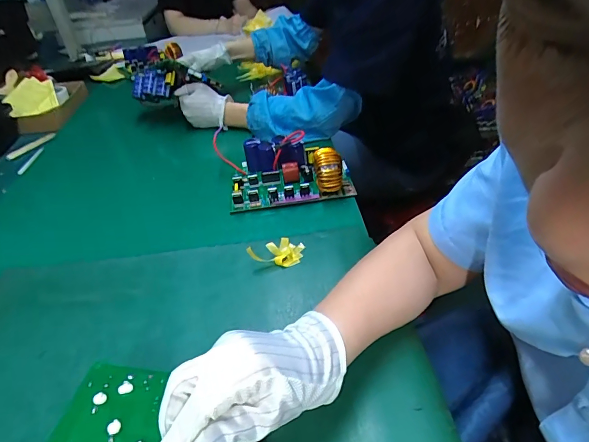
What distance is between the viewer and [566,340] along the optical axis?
24.5cm

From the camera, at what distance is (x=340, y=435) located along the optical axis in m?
0.320

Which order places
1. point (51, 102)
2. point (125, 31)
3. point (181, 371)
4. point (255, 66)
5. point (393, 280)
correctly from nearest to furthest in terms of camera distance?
point (181, 371)
point (393, 280)
point (51, 102)
point (255, 66)
point (125, 31)

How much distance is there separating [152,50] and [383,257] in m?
1.063

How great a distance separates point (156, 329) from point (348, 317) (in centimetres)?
22.7

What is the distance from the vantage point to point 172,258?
1.644ft

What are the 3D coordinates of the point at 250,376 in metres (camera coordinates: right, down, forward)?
(-0.028, 0.098, 0.240)

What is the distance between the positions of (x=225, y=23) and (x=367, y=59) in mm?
1093

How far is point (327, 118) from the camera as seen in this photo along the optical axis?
2.342 ft

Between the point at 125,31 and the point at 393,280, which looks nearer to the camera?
the point at 393,280

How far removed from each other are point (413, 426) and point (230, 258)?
28.8 cm

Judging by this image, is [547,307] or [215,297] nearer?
[547,307]

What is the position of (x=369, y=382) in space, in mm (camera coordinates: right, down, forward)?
(69, 148, 349)

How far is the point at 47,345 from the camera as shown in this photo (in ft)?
1.358

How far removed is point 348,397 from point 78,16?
5.497 ft

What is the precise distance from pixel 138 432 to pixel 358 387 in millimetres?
185

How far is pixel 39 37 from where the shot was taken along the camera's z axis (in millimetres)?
1317

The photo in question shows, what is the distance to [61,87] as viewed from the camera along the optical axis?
925mm

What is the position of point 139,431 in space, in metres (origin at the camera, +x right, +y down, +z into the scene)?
(-0.108, 0.147, 0.267)

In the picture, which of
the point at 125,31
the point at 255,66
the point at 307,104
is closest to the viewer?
the point at 307,104

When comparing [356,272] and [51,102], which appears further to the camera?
[51,102]

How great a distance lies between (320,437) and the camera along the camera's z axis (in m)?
0.321

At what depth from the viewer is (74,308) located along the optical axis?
0.455 meters
